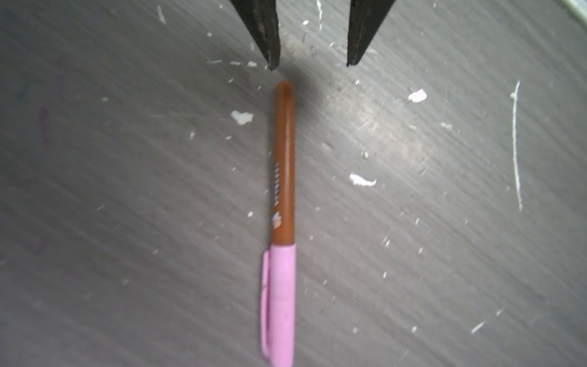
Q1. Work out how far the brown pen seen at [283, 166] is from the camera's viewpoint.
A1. 112 mm.

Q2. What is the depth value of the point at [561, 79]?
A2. 133 mm.

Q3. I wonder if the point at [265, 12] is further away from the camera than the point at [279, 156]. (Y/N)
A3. N.

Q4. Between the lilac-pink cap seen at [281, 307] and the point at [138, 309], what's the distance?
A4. 73 mm.

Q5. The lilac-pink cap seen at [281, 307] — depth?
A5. 110 mm.

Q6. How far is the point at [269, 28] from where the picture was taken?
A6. 75 mm.

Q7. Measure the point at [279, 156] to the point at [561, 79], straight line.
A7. 200 mm.

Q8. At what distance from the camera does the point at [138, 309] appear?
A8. 118 mm.

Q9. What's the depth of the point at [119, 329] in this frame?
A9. 118 mm.

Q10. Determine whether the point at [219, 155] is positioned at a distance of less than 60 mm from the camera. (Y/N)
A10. N.

